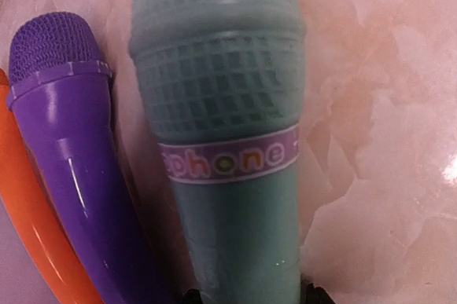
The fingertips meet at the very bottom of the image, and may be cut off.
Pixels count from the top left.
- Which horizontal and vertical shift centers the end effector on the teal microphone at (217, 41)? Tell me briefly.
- Approximately 0.009 m left and 0.086 m up.
